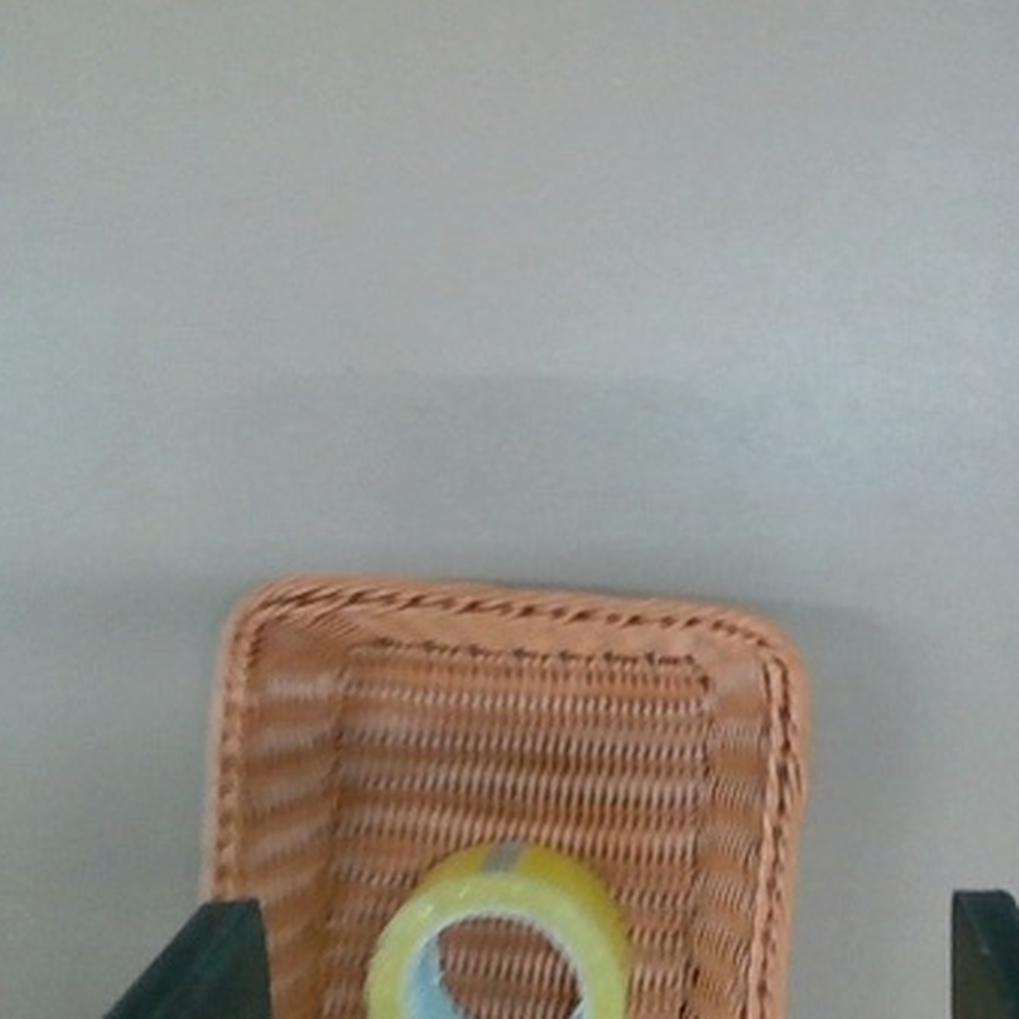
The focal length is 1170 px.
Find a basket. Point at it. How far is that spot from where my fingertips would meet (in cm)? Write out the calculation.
Where the fingertips would meet: pixel (610, 915), depth: about 16.4 cm
Basket: pixel (401, 725), depth: about 53.7 cm
Forward = object depth - fingertip depth = 53.7 - 16.4 = 37.3 cm
Right of the fingertips: about -12.1 cm
Down from the fingertips: about 4.8 cm
Total distance = sqrt(forward^2 + right^2 + down^2) = sqrt(37.3^2 + (-12.1)^2 + 4.8^2) = 39.5 cm
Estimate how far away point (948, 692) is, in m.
0.535
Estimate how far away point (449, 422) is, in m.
0.534
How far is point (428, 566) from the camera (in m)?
0.536
